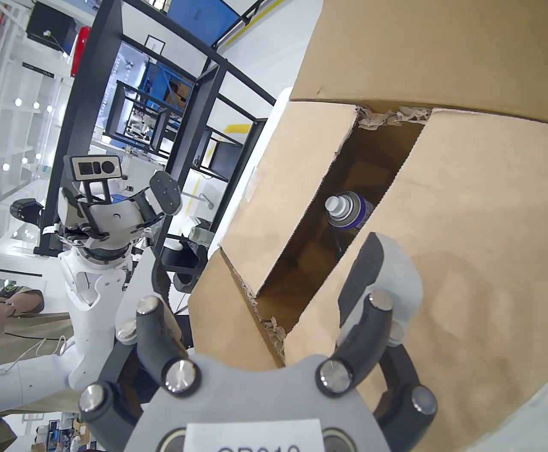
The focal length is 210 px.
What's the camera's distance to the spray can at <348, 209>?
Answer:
It's 22.4 cm away.
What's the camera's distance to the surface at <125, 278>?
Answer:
It's 36.7 cm away.
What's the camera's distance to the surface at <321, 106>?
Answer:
It's 22.0 cm away.
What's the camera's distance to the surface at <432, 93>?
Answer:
It's 13.4 cm away.
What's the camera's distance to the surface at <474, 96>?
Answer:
It's 11.4 cm away.
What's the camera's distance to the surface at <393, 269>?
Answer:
It's 7.6 cm away.
